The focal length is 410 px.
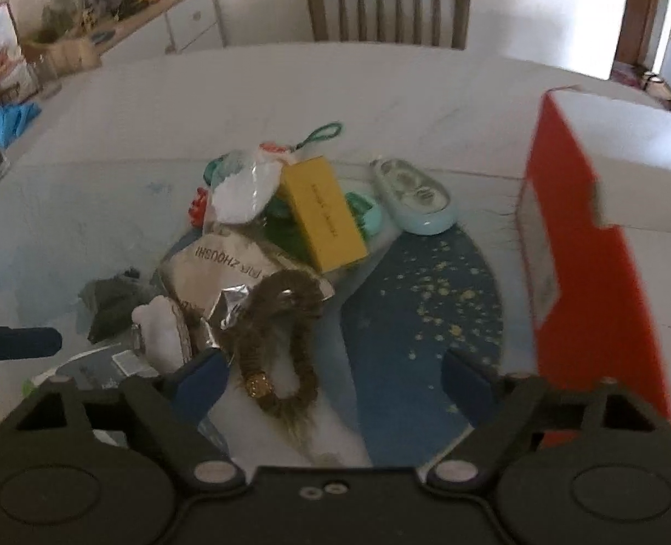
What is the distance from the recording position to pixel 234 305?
228 millimetres

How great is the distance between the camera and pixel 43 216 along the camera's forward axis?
1.153 ft

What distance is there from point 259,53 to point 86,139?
10.97 inches

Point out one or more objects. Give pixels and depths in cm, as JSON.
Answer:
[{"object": "yellow box", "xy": [327, 220], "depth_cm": 24.8}, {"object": "wooden chair", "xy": [390, 6], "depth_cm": 98.0}, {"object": "silver snack bag", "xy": [231, 264], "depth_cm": 23.3}, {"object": "pale green case", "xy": [415, 204], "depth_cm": 29.1}, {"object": "open red box", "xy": [593, 258], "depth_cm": 15.7}, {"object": "blue speckled mat", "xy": [428, 313], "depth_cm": 25.0}]

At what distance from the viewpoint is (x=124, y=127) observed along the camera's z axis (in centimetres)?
44.4

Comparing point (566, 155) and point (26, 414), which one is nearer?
point (26, 414)

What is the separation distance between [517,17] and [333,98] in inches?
37.54

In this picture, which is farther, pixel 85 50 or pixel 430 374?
pixel 85 50

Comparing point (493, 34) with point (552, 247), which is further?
point (493, 34)

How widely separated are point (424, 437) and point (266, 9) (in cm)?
129.4

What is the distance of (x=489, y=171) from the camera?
332 mm

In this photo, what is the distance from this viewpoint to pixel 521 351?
226 millimetres

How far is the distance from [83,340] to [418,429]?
234mm

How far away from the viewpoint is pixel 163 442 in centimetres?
6.4

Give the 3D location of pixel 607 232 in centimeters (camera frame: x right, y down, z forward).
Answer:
(11.4, -1.6, 14.4)

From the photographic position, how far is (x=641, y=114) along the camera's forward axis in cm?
20.4

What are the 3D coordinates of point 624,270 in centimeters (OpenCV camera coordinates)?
(11.0, 0.0, 12.8)

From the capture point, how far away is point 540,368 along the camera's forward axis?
214mm
